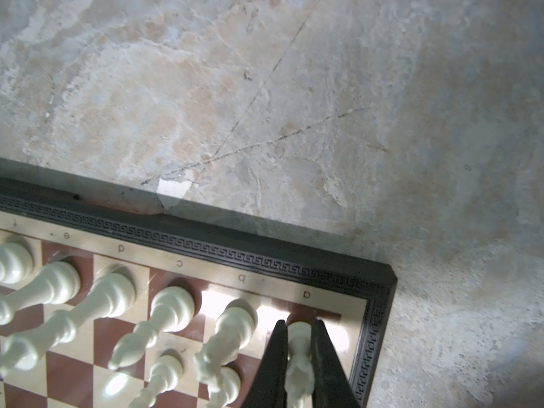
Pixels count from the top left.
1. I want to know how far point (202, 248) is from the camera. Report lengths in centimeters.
About 11.1 centimeters.
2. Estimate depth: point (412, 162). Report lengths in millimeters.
About 95 millimeters.
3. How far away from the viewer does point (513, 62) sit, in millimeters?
About 79 millimeters.
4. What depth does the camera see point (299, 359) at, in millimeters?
About 81 millimeters.
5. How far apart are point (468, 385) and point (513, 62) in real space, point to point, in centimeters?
About 13.9 centimeters.
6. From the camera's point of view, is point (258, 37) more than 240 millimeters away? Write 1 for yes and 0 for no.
0
